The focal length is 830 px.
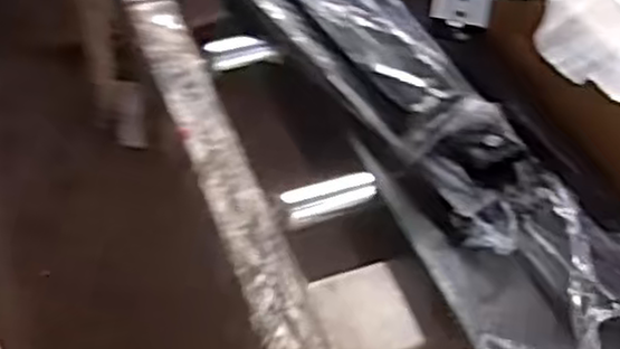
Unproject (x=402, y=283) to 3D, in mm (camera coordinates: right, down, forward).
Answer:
(75, 88, 701)

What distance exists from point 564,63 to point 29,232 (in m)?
1.38

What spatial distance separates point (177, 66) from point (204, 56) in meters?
0.04

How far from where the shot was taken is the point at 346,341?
0.67m

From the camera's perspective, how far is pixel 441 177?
696 mm

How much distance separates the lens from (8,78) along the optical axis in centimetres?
202.5

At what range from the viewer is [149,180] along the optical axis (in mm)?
1819

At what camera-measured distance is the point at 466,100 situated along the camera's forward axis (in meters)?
0.71

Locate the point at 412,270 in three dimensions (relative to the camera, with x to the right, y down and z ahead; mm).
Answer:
(84, 78, 704)

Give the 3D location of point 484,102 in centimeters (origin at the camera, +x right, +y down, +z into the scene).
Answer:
(14.5, -6.1, 70.8)

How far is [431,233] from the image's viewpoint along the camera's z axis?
692 millimetres

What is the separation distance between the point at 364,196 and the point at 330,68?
5.32 inches

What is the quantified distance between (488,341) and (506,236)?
3.34 inches

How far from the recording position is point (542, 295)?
0.66 m

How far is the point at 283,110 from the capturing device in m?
0.89

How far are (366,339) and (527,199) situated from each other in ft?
0.56

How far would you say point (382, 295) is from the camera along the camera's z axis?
691 millimetres
